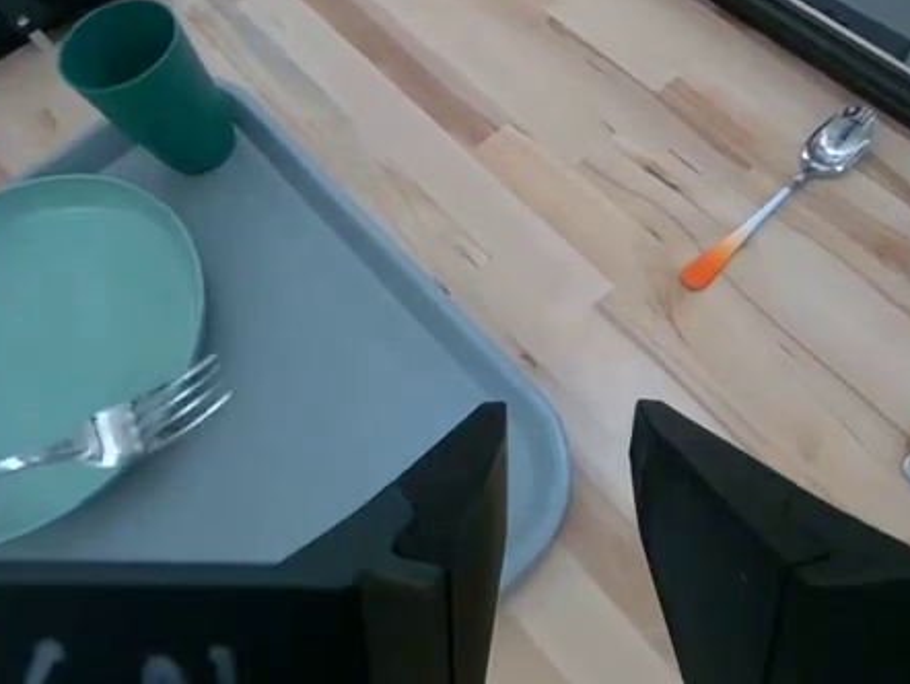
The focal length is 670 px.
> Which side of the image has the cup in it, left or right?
left
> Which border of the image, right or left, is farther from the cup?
right
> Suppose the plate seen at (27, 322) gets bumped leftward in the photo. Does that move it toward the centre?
no
